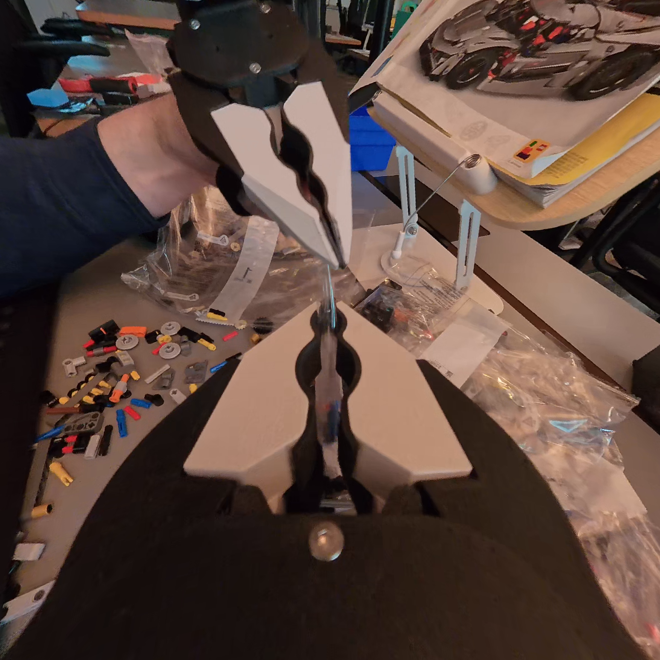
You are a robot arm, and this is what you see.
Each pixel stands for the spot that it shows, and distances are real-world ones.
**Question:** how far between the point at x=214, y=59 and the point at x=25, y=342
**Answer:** 27.6 centimeters.

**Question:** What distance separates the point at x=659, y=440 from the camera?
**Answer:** 28.4 centimeters.

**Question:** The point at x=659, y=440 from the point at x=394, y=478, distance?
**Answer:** 37.2 centimeters.

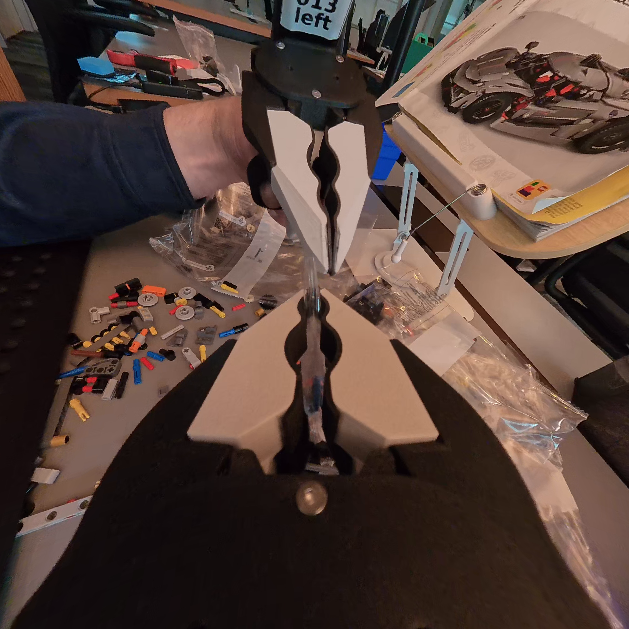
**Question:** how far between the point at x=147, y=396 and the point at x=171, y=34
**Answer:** 159.7 centimeters.

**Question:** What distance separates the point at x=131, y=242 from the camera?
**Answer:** 34.0 centimeters.

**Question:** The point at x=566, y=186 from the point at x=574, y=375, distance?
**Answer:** 30.1 centimeters.

